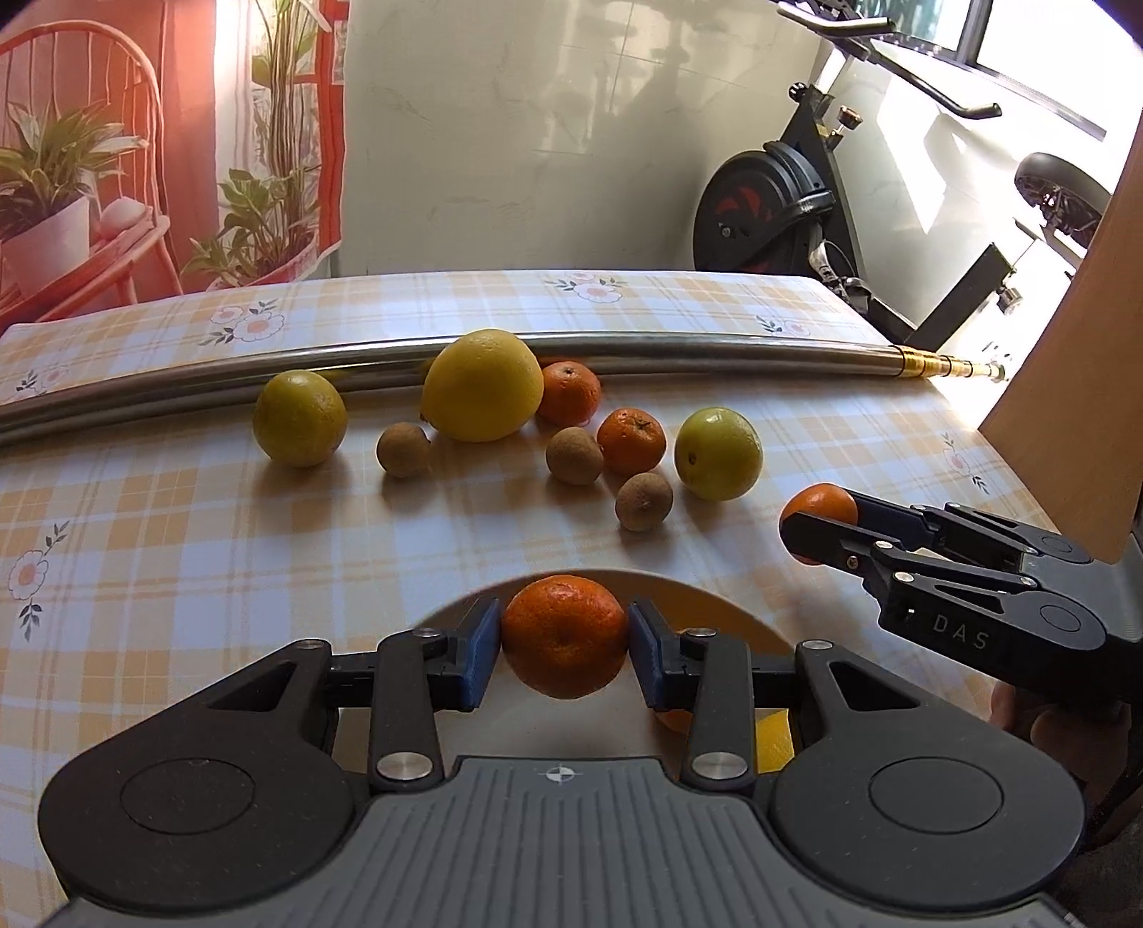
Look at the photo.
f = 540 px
**Question:** which is bigger, the greenish-yellow fruit at pixel (486, 381) or the tangerine at pixel (561, 629), in real life?
**Answer:** greenish-yellow fruit

**Question:** Which is it in the photo: is the tangerine at pixel (561, 629) up or down from the greenish-yellow fruit at pixel (486, 381)?
**Answer:** down

**Question:** Moving the greenish-yellow fruit at pixel (486, 381) so it sits at the tangerine at pixel (561, 629): farther from the camera, or closer to the camera?
**Answer:** closer

